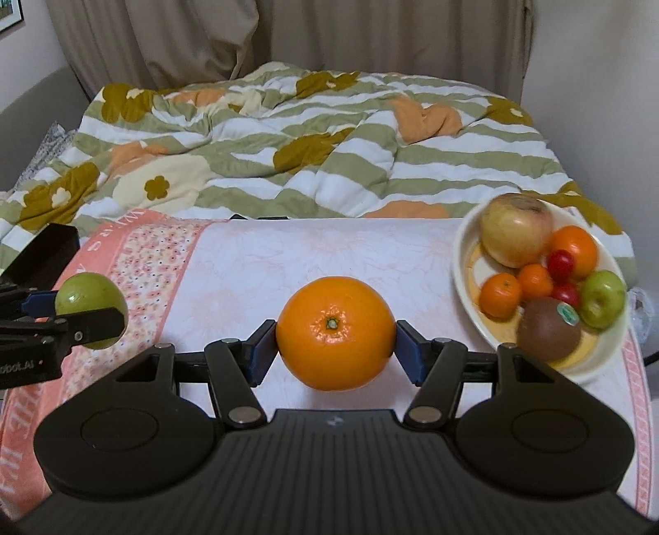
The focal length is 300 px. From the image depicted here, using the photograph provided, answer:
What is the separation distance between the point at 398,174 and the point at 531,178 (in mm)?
338

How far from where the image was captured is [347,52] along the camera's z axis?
44.31 inches

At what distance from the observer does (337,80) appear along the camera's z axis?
1.02 m

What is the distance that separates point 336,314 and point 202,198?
616 millimetres

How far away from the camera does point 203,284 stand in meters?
0.28

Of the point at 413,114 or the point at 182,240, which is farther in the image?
the point at 413,114

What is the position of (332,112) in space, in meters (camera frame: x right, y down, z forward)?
(-0.002, -0.404, 0.823)

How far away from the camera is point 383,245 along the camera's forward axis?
295 millimetres

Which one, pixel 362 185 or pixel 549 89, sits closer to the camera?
pixel 362 185

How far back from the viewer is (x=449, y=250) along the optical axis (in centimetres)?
28.6

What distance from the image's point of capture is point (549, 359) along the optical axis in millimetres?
183

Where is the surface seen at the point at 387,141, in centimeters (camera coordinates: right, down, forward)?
(12.7, -26.2, 68.3)

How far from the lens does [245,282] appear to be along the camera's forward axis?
0.910 ft

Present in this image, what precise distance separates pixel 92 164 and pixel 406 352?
1.04 metres

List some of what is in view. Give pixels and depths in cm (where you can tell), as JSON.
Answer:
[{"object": "large orange", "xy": [336, 332], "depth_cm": 11.5}, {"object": "cream oval plate", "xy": [465, 251], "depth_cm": 26.3}, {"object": "striped flowered quilt", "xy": [308, 143], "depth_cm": 68.8}, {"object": "small green apple", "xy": [604, 298]}, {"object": "pink floral cloth", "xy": [143, 263], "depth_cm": 29.8}, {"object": "kiwi", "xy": [547, 329], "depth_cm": 18.3}]

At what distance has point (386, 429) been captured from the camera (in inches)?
2.08

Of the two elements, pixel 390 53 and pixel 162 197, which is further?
pixel 390 53

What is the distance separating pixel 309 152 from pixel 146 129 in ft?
1.90
